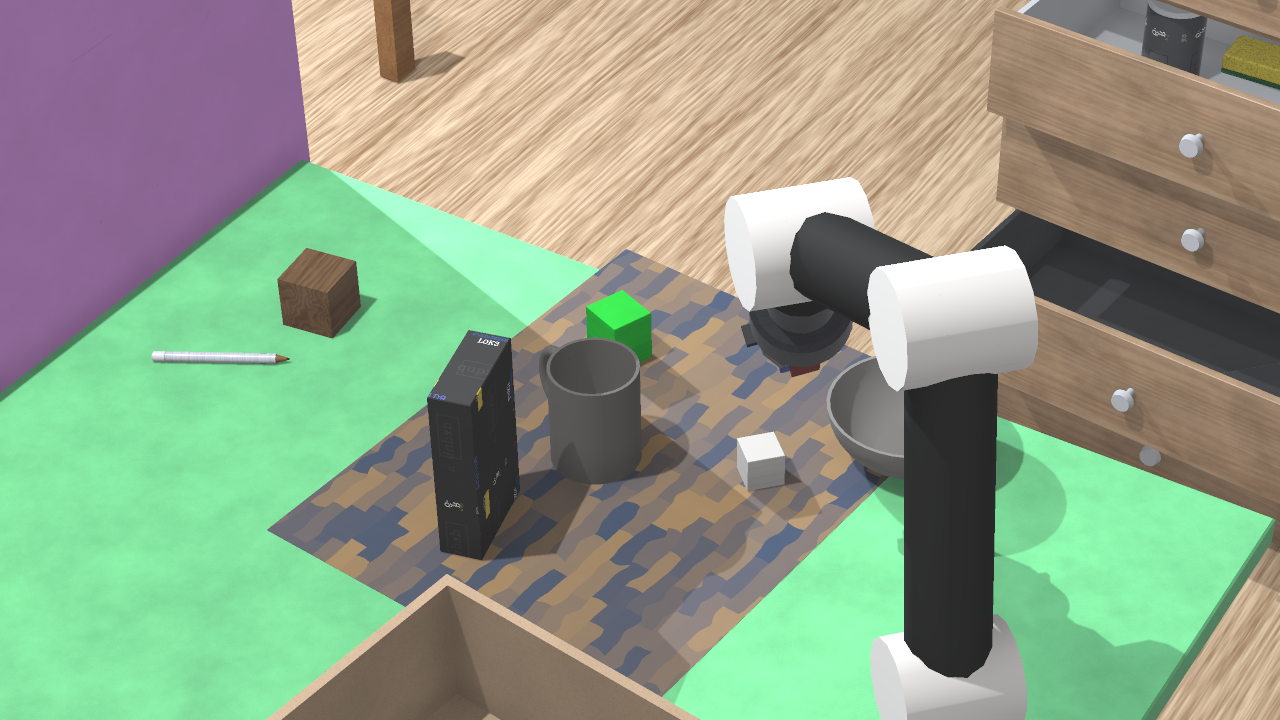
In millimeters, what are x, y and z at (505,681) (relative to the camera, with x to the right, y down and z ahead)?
(-103, 245, 1963)

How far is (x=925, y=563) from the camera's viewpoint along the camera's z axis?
66.51 inches

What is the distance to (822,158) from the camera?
12.978 feet

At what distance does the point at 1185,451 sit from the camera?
122.63 inches

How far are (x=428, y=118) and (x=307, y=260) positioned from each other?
1700 mm

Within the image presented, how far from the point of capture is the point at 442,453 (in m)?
2.08

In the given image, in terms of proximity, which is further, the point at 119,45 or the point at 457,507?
the point at 119,45

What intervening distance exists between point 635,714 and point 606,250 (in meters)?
1.96

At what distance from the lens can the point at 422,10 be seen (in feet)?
14.17

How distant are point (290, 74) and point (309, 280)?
283 mm

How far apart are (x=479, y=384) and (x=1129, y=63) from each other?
3.998 feet

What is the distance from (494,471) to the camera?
6.984 ft

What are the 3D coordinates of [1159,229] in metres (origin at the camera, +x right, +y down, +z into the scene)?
(0.635, -0.160, 3.143)

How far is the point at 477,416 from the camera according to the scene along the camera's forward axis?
6.754 feet

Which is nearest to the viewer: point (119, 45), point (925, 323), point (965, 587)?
point (925, 323)

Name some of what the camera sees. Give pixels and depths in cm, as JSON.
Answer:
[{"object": "box", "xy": [474, 444], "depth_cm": 206.4}, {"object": "cube", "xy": [760, 461], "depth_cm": 218.6}]

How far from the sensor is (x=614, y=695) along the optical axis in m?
1.87

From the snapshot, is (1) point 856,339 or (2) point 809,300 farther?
(1) point 856,339
